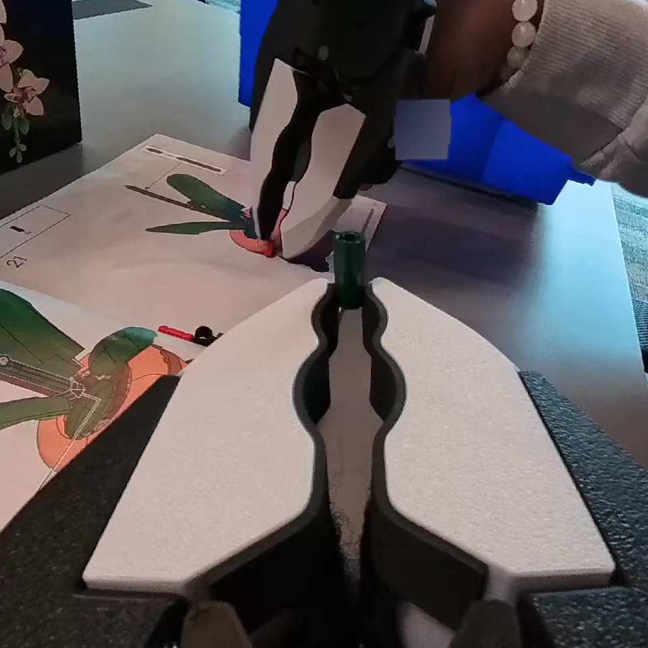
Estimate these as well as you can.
Find the depth of the surface at (256, 302).
1. 27cm
2. 7cm
3. 13cm
4. 56cm
Answer: 1. 27cm
Compute the depth of the surface at (192, 352) in camera coordinates.
1. 15cm
2. 23cm
3. 36cm
Answer: 2. 23cm
How big is the depth gap between the surface at (106, 48) and the surface at (472, 191)?
1. 9cm
2. 18cm
3. 4cm
Answer: 1. 9cm
Of the two, the surface at (57, 261) and the surface at (65, 626), which one is farther back?
1. the surface at (57, 261)
2. the surface at (65, 626)
Answer: 1. the surface at (57, 261)
How far is the surface at (570, 468) from where the picture was taken?
1. 8cm
2. 4cm
3. 2cm
Answer: 1. 8cm
